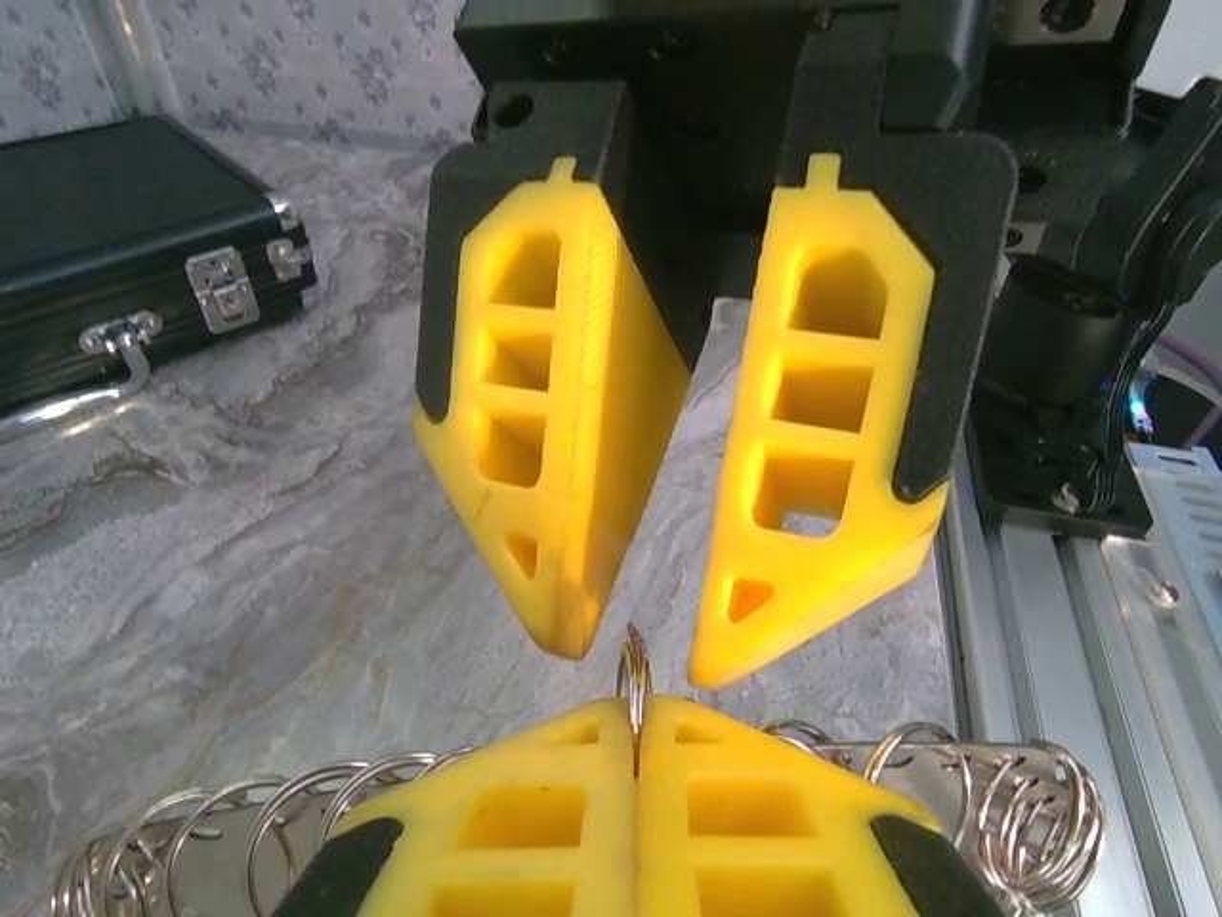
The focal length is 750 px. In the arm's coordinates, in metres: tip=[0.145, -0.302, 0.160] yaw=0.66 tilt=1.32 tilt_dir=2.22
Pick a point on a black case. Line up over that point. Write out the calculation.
Black case: pixel (128, 220)
Spot straight below the gripper: below the picture
Error right in the picture ~ -0.249 m
Error up in the picture ~ 0.309 m
Picture right, in the arm's axes = (cos(yaw), sin(yaw)) = (cos(0.66), sin(0.66)) = (0.790, 0.613)
Picture up, in the arm's axes = (-sin(yaw), cos(yaw)) = (-0.613, 0.790)
Move = error right * picture right + error up * picture up = -0.249 * (0.790, 0.613) + 0.309 * (-0.613, 0.790) = (-0.386, 0.091) m
Goal = tip + move = (0.145, -0.302) + (-0.386, 0.091) = (-0.241, -0.211) m
Length of the move = sqrt((-0.386)**2 + 0.091**2) = 0.397 m
Lined up to begin with (within 0.02 m)? 0.397 >= 0.02, so no
